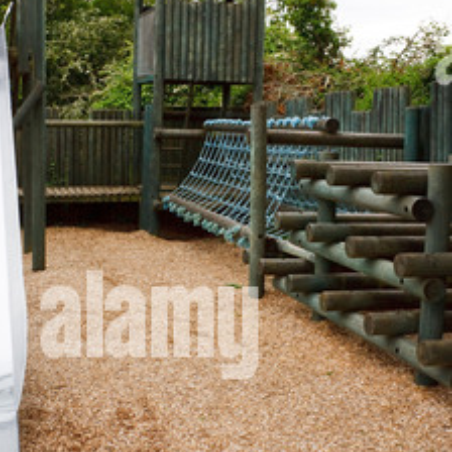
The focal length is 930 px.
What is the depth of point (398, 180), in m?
5.543
